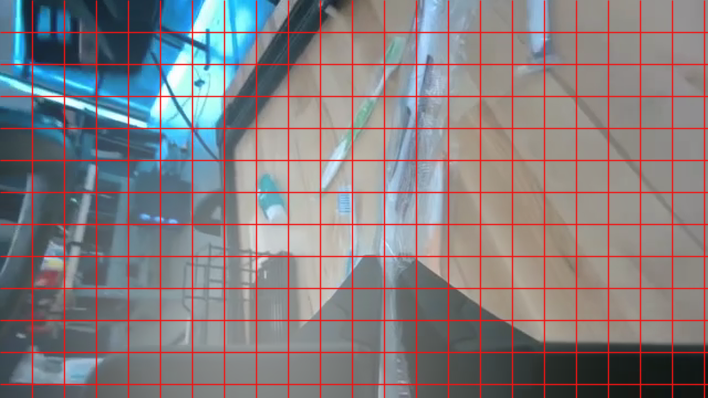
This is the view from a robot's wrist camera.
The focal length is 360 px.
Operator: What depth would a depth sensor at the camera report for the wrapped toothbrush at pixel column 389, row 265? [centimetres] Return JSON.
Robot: {"value_cm": 9.6}
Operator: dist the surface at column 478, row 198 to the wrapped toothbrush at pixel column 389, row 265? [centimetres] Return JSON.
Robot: {"value_cm": 18.3}
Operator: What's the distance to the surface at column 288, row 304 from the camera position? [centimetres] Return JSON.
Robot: {"value_cm": 39.3}
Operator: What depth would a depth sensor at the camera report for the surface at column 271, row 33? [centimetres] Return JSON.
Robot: {"value_cm": 64.0}
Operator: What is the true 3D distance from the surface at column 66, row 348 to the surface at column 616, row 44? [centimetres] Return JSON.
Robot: {"value_cm": 438.2}
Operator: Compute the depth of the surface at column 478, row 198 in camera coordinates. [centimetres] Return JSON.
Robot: {"value_cm": 26.0}
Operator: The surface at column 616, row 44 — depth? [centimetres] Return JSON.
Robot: {"value_cm": 21.2}
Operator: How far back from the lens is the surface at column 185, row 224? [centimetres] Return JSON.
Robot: {"value_cm": 344.3}
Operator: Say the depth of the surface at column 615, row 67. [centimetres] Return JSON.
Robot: {"value_cm": 20.9}
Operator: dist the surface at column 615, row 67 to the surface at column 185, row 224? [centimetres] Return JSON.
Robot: {"value_cm": 371.5}
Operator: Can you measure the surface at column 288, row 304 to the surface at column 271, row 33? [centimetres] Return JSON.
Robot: {"value_cm": 49.0}
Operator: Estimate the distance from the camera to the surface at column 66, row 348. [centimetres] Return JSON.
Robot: {"value_cm": 325.0}
